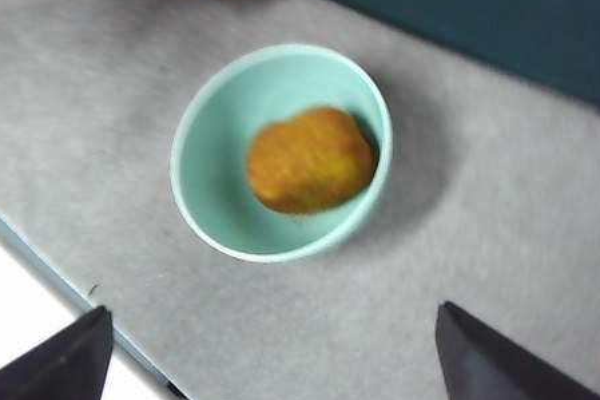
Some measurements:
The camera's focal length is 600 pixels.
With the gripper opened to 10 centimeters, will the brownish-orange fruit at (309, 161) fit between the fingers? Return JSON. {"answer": true}
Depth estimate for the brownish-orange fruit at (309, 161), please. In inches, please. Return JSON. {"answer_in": 12.1}
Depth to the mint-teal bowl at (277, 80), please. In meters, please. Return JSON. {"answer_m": 0.344}
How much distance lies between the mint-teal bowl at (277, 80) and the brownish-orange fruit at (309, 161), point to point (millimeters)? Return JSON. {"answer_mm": 62}
